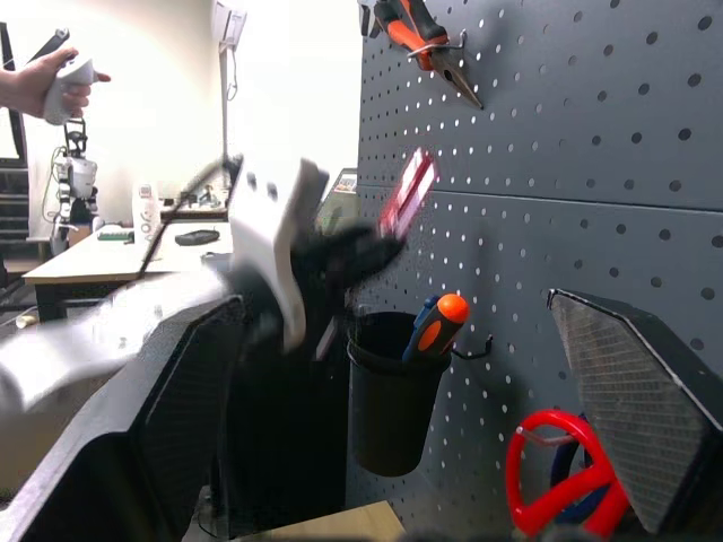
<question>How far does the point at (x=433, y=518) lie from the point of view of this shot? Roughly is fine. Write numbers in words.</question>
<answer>Four hundred sixty millimetres.</answer>
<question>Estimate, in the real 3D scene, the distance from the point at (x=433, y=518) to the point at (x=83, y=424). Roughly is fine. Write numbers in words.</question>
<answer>Four hundred seventy-seven millimetres.</answer>
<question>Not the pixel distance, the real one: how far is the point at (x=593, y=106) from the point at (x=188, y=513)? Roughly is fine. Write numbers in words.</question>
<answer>Two hundred eighty-four millimetres.</answer>
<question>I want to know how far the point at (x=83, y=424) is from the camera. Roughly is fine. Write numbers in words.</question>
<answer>Sixty-two millimetres.</answer>
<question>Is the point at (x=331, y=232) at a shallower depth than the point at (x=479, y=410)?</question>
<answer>Yes.</answer>
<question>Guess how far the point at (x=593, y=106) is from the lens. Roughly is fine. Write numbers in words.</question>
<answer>Two hundred fifty-nine millimetres.</answer>
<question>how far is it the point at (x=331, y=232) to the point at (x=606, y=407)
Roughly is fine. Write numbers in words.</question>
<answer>Two hundred eight millimetres.</answer>
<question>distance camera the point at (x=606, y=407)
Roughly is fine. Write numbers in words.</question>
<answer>Eighty-four millimetres.</answer>
